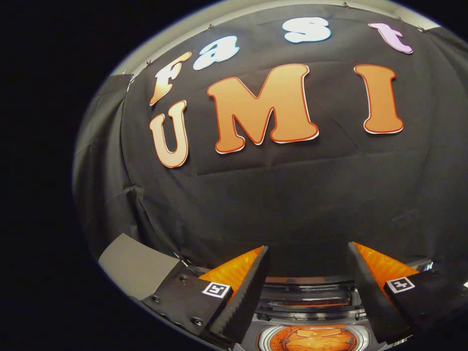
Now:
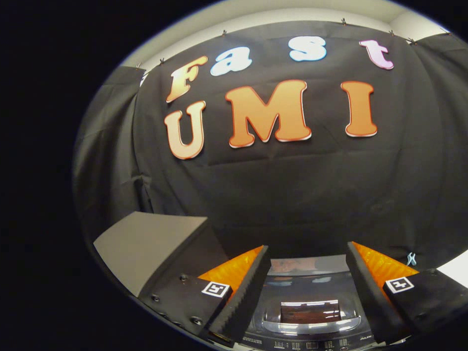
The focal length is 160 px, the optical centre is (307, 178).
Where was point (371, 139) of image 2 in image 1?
[396, 137]
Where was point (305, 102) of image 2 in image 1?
[308, 91]
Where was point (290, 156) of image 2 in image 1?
[292, 162]
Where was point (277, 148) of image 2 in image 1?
[275, 152]
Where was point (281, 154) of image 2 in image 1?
[280, 160]
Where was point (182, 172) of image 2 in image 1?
[173, 182]
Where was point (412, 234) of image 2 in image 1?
[432, 242]
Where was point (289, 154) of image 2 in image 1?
[291, 159]
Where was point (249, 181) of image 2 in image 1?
[244, 193]
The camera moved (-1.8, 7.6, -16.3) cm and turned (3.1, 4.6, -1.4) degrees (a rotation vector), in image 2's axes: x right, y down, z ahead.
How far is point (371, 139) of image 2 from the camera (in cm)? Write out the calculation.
Match in image 1: (396, 137)
Lens distortion: too large to triangulate
Estimated depth ≈ 70.6 cm
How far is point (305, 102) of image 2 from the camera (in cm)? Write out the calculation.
Match in image 1: (308, 91)
Lens distortion: too large to triangulate
Estimated depth ≈ 64.4 cm
